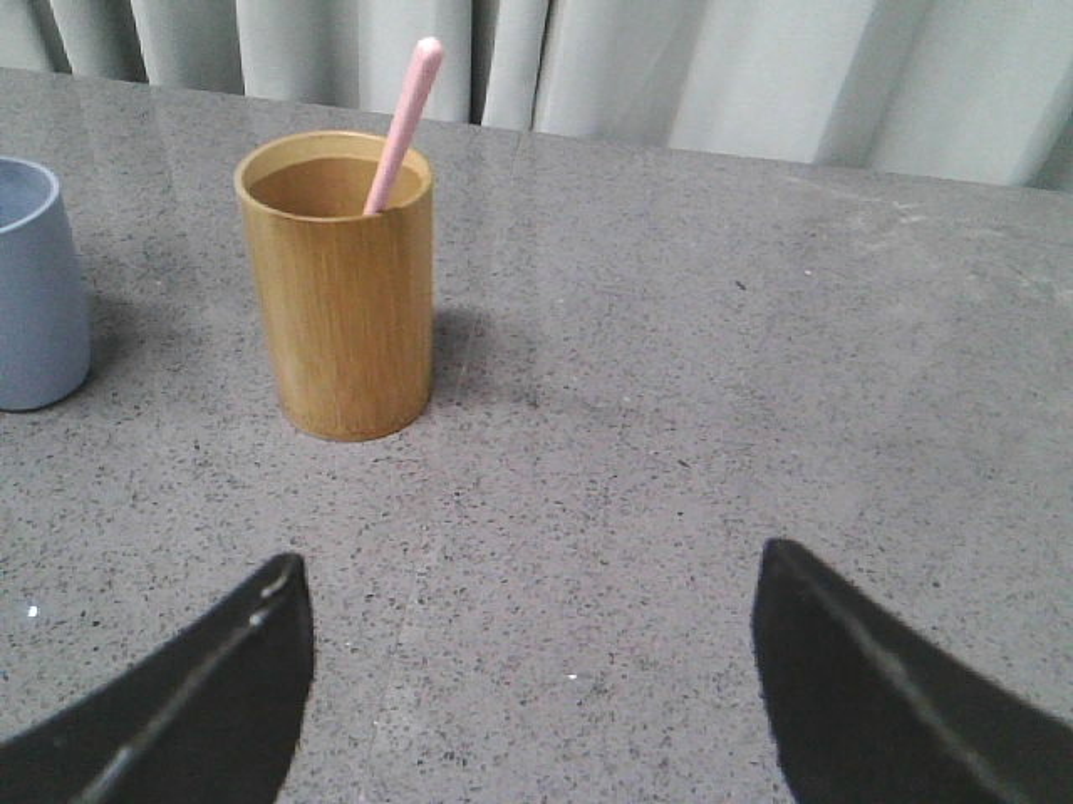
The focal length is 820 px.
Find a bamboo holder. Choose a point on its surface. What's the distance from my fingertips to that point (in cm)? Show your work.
Where the fingertips would meet: pixel (552, 608), depth ~ 11.7 cm
Bamboo holder: pixel (341, 275), depth ~ 34.1 cm
Forward = object depth - fingertip depth = 34.1 - 11.7 = 22.4 cm
Right of the fingertips ~ -8.1 cm
Down from the fingertips ~ -7.6 cm
Total distance = sqrt(forward**2 + right**2 + down**2) = sqrt(22.4**2 + (-8.1)**2 + (-7.6)**2) = 25.0 cm
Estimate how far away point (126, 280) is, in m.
0.49
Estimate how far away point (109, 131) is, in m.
0.63
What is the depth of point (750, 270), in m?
0.56
